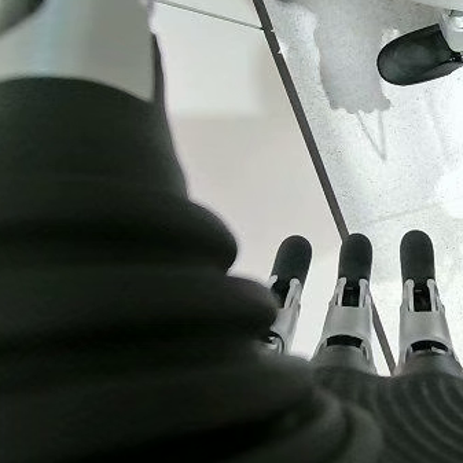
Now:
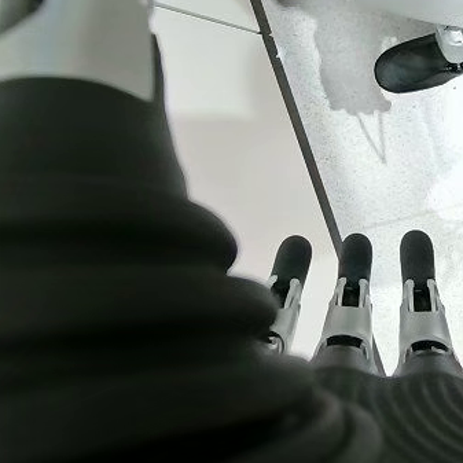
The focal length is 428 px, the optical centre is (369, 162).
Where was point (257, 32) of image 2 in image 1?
[259, 27]
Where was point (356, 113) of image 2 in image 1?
[359, 108]
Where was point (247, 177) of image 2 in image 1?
[254, 173]
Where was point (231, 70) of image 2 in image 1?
[234, 66]
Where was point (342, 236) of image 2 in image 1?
[348, 232]
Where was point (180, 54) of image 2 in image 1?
[183, 50]
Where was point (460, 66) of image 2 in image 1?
out of view
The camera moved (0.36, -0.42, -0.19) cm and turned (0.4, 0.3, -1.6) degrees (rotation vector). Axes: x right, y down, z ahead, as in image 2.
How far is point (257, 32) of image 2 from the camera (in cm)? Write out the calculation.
Match in image 1: (259, 27)
Lens distortion: small
Without the rotation = (259, 27) rotated by (-0.4, -0.3, 1.6) degrees = (261, 27)
Disparity in y = 27 - 32 = -5 px, too small to triangulate
Depth by eye ~ 47.2 cm
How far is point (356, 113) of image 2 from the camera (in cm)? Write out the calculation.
Match in image 1: (359, 108)
Lens distortion: small
Without the rotation = (359, 108) rotated by (-0.4, -0.3, 1.6) degrees = (358, 111)
Disparity in x = 358 - 356 = 2 px, too small to triangulate
Depth by eye ~ 55.8 cm
